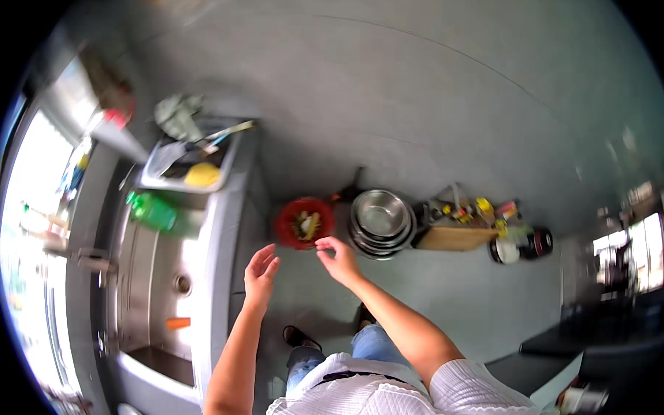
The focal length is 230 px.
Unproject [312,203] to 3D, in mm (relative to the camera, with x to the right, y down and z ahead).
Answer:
(-101, -21, 1192)

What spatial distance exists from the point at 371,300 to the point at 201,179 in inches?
22.82

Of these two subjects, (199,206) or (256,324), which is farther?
(199,206)

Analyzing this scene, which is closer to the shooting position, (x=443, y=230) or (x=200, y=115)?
(x=200, y=115)

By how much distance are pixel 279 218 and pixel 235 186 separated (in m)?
0.57

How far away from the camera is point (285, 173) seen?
106.7 centimetres

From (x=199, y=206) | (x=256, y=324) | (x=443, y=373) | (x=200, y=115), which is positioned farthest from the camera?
(x=199, y=206)

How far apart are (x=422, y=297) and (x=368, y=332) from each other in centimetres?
78.1

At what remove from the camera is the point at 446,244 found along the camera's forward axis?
1252mm

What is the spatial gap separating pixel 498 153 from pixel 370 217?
0.74 metres

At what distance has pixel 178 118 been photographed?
1.529 feet

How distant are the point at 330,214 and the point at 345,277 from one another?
2.501 ft

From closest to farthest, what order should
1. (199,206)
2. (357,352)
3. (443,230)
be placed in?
(357,352)
(199,206)
(443,230)

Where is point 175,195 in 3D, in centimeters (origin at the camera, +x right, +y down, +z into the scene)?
(-67.5, -6.1, 79.9)

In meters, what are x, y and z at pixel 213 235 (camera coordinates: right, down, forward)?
(-0.343, 0.076, 0.586)

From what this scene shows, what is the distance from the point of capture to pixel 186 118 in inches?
18.63

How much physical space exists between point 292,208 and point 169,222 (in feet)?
2.06

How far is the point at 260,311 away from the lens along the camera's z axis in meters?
0.39

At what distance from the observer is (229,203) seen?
0.62 m

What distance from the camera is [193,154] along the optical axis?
24.47 inches

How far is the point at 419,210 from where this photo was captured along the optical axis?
1190 mm

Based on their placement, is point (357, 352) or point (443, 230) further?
point (443, 230)

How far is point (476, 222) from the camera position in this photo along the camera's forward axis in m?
1.18
